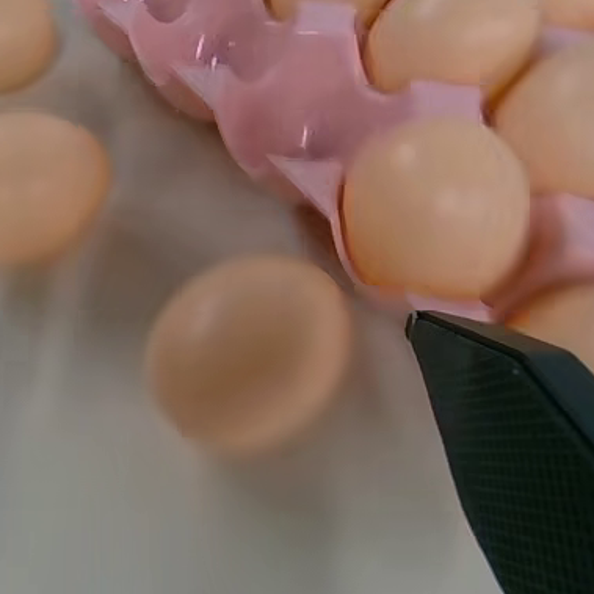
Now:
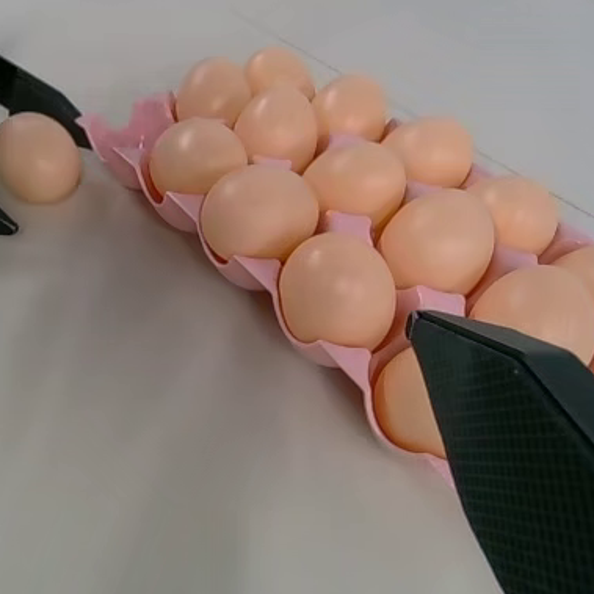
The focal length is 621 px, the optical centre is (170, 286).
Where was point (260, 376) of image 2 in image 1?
hidden
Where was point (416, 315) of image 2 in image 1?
on the gripper
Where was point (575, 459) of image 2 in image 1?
on the gripper
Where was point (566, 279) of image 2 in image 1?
out of view
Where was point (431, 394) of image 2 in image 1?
on the gripper
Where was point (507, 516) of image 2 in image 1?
on the gripper
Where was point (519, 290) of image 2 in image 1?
out of view
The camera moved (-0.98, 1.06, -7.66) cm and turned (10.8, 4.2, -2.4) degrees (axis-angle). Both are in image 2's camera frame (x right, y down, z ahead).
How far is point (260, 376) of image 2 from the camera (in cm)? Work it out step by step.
Match in image 1: hidden, so can't triangulate
Depth by eye: about 25.4 cm
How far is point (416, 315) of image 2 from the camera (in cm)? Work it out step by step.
Match in image 1: it moves with the camera, so can't triangulate
Depth by eye: about 10.5 cm
